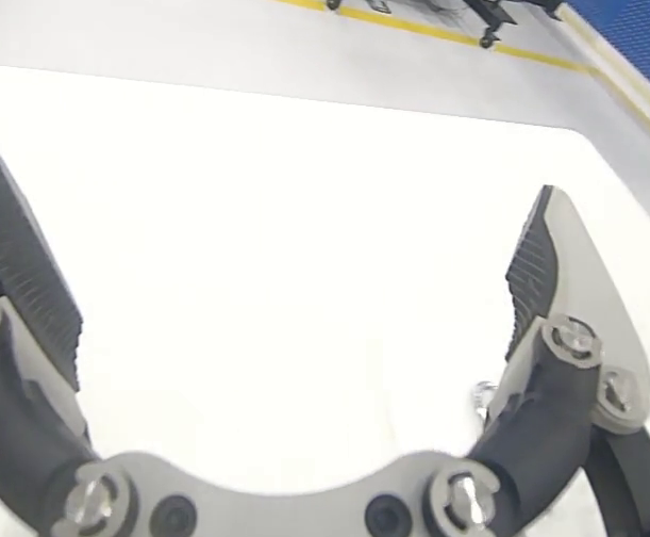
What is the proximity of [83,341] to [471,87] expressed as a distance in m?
2.275

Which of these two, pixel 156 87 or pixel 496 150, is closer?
pixel 156 87

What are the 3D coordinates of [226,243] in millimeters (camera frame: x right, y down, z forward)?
(-77, -19, 398)

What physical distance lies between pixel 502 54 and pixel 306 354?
266.8 centimetres

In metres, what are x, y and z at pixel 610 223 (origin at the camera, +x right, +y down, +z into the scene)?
(0.366, -0.058, 0.666)

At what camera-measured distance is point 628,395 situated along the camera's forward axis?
0.293ft

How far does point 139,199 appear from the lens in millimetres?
381

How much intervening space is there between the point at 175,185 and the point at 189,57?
1400 millimetres

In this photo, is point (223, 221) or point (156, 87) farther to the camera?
point (156, 87)

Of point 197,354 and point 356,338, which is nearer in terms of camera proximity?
point 197,354

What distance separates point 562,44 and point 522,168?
2956mm

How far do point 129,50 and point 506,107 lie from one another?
166.3cm

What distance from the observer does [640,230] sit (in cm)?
69.0

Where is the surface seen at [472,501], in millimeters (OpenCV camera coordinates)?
(18, 28, 68)

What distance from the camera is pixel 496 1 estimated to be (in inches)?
105.75

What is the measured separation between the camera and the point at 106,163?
0.383 meters

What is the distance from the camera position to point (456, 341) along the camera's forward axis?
450 millimetres

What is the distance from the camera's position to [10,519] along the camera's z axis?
264 millimetres

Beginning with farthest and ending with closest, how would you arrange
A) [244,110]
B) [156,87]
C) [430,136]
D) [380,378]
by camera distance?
[430,136] > [244,110] > [156,87] > [380,378]

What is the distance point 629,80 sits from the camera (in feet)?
9.557

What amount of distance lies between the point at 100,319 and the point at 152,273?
0.048m

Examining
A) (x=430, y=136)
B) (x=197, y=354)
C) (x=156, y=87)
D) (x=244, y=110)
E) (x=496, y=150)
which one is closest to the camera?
(x=197, y=354)

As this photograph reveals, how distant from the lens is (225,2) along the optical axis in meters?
1.850
